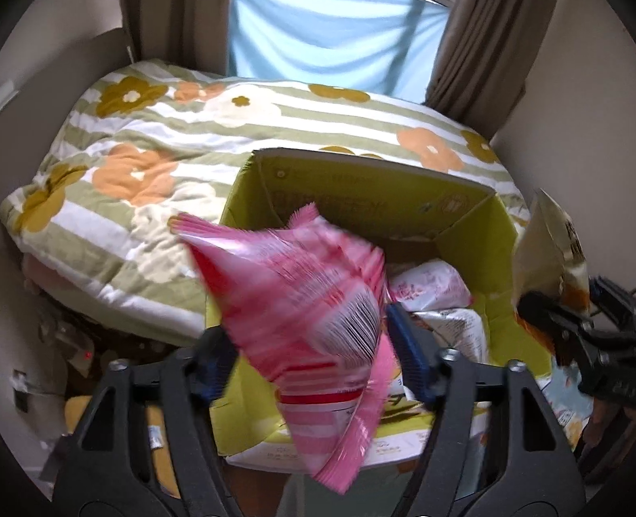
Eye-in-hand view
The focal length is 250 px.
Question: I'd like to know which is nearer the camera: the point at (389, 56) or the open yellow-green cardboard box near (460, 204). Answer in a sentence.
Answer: That's the open yellow-green cardboard box near (460, 204).

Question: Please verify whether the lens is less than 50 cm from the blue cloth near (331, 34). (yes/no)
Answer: No.

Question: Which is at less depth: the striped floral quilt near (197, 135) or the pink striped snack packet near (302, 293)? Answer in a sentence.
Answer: The closer one is the pink striped snack packet.

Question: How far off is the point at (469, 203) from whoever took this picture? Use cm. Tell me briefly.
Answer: Looks like 30.5 cm.

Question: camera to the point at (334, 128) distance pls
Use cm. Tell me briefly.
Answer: Somewhere near 87.3 cm.

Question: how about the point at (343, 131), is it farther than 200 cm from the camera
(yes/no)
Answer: No.

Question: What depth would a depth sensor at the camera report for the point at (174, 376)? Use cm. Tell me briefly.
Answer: 6.3 cm from the camera.

